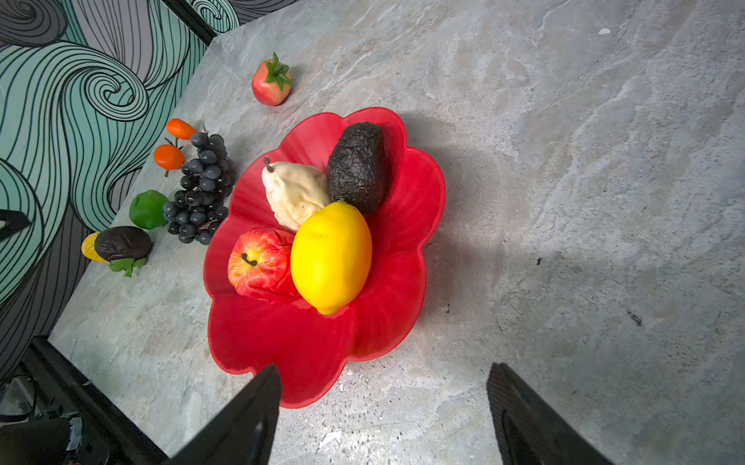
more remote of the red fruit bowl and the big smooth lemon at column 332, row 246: red fruit bowl
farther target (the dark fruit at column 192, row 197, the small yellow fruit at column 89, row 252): small yellow fruit
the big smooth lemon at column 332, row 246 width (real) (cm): 8
